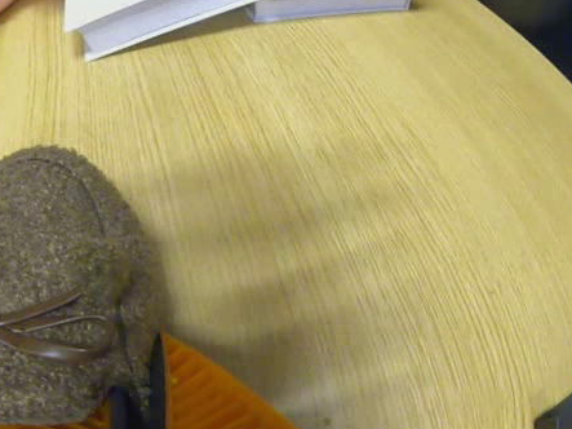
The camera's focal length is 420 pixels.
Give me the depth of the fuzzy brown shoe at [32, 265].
11.4 cm.
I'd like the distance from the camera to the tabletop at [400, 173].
24.3 cm.
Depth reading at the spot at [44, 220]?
12.5 cm.
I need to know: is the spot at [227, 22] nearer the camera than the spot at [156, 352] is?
No.
